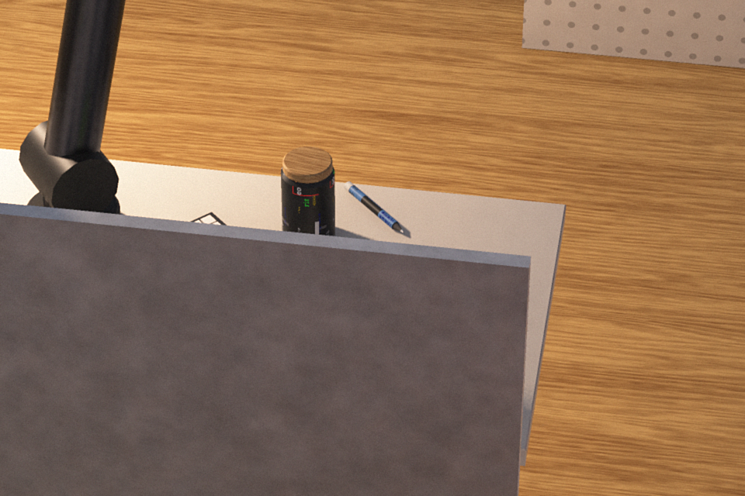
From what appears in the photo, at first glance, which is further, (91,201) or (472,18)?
(472,18)

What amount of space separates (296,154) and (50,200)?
1.123 ft

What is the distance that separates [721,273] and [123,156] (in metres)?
1.16

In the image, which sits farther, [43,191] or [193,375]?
[43,191]

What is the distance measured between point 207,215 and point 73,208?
201 mm

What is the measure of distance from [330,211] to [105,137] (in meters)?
1.45

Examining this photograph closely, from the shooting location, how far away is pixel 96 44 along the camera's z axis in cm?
334.8

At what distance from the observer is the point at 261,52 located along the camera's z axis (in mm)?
5084

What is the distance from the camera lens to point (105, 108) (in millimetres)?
3427

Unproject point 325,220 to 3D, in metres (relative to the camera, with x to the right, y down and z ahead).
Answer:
(-0.065, -0.038, 3.490)

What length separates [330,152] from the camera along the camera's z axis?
4824mm

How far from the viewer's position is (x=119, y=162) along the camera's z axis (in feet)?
12.06

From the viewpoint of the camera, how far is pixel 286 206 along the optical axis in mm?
3481

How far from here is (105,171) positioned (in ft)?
11.34

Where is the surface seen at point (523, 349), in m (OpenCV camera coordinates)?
(0.167, 0.113, 2.792)

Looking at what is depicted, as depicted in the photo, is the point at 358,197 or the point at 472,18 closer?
the point at 358,197

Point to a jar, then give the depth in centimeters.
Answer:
(308, 191), 344.7 centimeters

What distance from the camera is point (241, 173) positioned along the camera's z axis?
11.993ft
